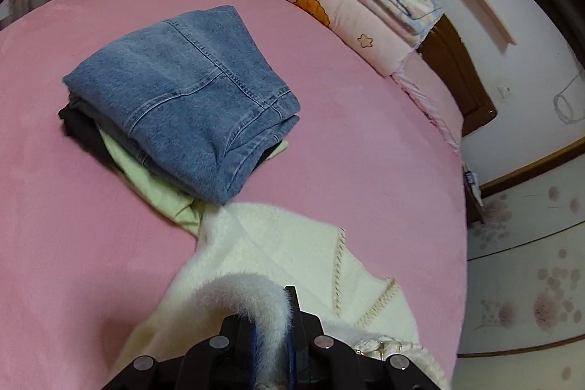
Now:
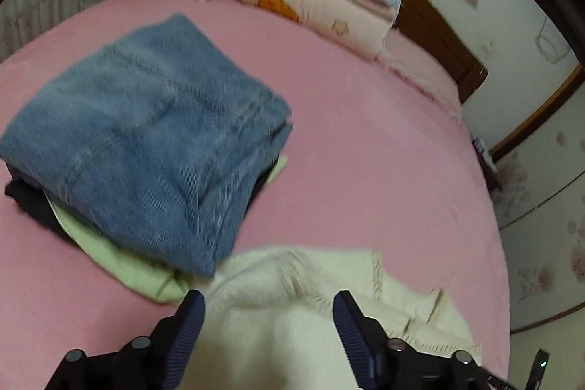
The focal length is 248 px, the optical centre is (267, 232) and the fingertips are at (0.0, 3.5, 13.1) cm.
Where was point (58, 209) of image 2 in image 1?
[107, 138]
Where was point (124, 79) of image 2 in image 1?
[180, 53]
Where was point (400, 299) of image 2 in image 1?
[355, 272]
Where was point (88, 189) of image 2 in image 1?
[150, 127]
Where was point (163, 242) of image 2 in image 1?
[198, 174]
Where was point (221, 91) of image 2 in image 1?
[252, 81]
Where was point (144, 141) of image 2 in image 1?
[190, 105]
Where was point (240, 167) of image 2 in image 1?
[255, 140]
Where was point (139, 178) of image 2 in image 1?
[185, 130]
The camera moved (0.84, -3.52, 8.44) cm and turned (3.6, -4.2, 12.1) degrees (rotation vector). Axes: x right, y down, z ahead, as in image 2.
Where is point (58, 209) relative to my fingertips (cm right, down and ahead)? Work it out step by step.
Match in image 1: (107, 138)
Lens distortion: too large to triangulate
Estimated depth: about 16.6 cm
Right of the camera: about -19.1 cm
Down from the camera: about -2.1 cm
From the fingertips = (right, down, depth) - fingertips = (-19.1, -2.1, 16.6) - (0.0, 3.5, 13.1) = (-19.1, -5.6, 3.5) cm
If I closed now, would that point be between the fingertips? no
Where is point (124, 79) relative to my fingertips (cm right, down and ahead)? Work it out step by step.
Match in image 1: (180, 53)
Lens distortion: too large to triangulate
Estimated depth: about 19.0 cm
Right of the camera: about -15.0 cm
Down from the camera: about -16.1 cm
From the fingertips = (right, down, depth) - fingertips = (-15.0, -16.1, 19.0) - (0.0, 3.5, 13.1) = (-15.0, -19.6, 5.9) cm
If I closed now, would that point be between the fingertips? no
